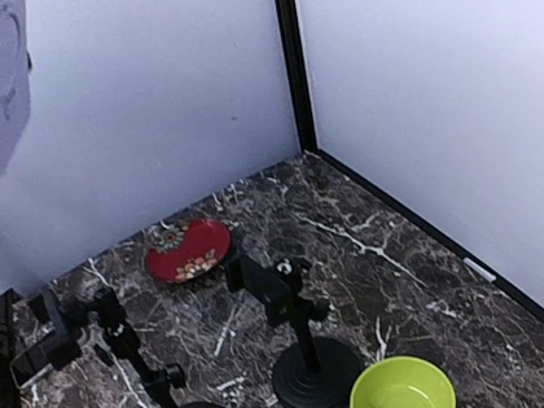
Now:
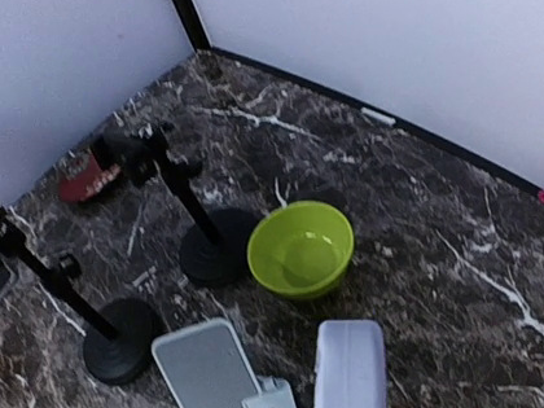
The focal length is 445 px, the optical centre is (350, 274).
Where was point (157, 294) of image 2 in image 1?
[242, 407]
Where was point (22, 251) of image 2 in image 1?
[133, 355]
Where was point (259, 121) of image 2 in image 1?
[365, 248]
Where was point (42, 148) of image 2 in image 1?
[133, 208]
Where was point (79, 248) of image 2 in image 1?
[162, 331]
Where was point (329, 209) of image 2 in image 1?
[434, 369]
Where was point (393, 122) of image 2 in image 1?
[493, 279]
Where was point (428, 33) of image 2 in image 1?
out of view
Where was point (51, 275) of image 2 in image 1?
[153, 377]
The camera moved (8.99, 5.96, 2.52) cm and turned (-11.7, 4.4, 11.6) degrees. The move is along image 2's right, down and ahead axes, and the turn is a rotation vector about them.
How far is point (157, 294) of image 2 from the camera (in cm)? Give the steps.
In image 1: (242, 407)
Lens distortion: too large to triangulate
Depth by eye ≈ 51.7 cm
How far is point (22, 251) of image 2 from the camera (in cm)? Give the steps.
In image 1: (133, 355)
Lens distortion: too large to triangulate
Depth by eye ≈ 32.8 cm
